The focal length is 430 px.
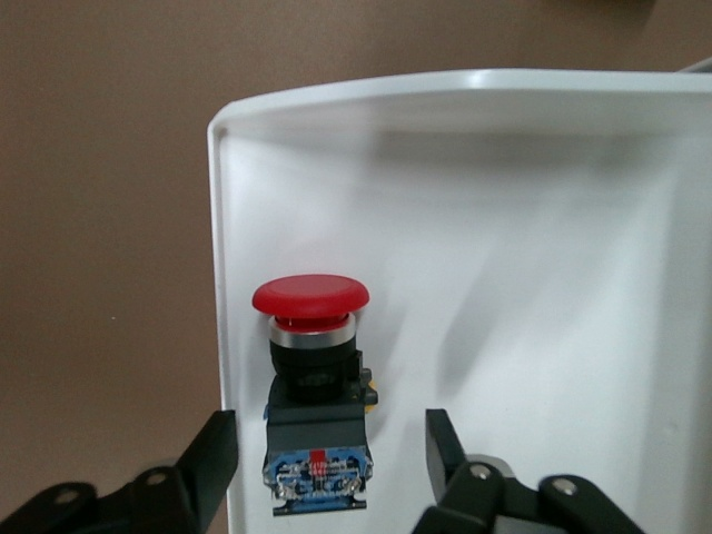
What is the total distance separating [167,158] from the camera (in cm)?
29.3

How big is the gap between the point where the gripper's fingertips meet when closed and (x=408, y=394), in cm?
3.7

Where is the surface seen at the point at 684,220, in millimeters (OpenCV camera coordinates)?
(128, -19, 167)

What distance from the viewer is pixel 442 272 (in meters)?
0.170

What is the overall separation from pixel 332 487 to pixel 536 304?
105mm

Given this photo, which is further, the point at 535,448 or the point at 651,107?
the point at 535,448

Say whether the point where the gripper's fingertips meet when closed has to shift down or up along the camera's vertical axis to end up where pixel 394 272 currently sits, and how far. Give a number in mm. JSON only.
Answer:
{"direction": "up", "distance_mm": 58}

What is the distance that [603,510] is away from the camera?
94 millimetres

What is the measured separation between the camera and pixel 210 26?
0.922 feet

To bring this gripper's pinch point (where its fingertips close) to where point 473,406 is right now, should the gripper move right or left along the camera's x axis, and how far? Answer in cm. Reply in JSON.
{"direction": "right", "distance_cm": 6.0}

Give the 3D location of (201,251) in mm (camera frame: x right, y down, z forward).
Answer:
(-112, -12, 306)

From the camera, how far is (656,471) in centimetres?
18.8

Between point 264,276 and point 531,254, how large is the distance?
4.11 inches

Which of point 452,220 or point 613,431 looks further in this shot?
point 613,431

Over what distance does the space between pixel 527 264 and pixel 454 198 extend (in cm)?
4.0

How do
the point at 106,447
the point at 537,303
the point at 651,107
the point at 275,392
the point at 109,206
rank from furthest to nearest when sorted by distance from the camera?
the point at 106,447, the point at 109,206, the point at 537,303, the point at 275,392, the point at 651,107

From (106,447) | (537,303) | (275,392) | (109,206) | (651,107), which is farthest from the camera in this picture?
(106,447)

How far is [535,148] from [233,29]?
22.4cm

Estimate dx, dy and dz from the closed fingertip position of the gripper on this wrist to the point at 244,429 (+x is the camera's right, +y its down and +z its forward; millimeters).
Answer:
(-35, 5, 8)

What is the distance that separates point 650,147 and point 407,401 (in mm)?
138

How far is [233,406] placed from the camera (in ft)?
0.548

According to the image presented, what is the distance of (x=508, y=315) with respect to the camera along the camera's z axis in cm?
17.5

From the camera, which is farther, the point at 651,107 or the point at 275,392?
the point at 275,392

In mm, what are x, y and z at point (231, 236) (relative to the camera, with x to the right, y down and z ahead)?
(-47, -12, 158)

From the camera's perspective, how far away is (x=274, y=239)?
0.161 metres

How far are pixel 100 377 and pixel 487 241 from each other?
295 mm

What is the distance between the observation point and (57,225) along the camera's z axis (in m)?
0.293
